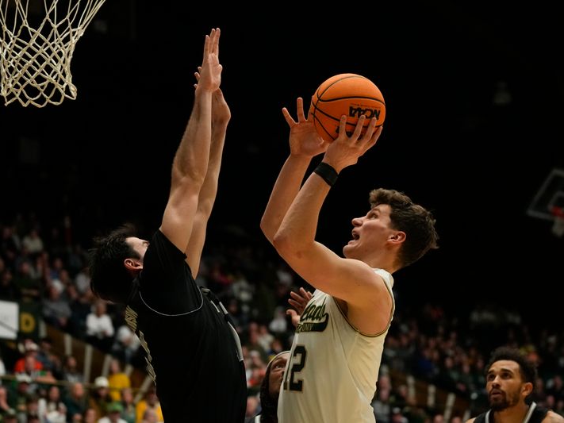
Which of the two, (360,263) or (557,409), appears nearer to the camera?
(360,263)

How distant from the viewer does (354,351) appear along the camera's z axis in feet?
11.3

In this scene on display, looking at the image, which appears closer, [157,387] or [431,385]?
[157,387]

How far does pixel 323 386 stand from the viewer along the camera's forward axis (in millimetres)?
3405

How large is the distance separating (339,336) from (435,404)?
13.0 metres

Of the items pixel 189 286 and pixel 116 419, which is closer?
pixel 189 286

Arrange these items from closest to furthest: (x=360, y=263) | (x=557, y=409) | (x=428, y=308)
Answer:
(x=360, y=263), (x=557, y=409), (x=428, y=308)

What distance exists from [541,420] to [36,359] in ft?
23.0

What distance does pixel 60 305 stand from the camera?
1294 cm

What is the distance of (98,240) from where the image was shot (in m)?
3.74

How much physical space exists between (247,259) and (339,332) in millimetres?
15194

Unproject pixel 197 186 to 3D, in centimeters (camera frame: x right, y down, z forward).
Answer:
(-32, -9, 350)

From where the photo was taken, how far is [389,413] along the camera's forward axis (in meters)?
12.4

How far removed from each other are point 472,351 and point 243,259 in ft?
16.4

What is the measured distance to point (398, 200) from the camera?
372 cm

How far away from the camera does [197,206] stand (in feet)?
12.4

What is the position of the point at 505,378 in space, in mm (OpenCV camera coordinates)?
(1366, 1017, 5603)

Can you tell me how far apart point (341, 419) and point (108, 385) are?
854 centimetres

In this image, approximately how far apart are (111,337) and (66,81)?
334 inches

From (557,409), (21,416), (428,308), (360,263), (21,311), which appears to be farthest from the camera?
(428,308)

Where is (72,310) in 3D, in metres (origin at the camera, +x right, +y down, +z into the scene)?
(-2.96, 1.40, 12.93)

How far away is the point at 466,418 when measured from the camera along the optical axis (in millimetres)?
13472

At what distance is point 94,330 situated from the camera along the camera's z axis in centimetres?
1265
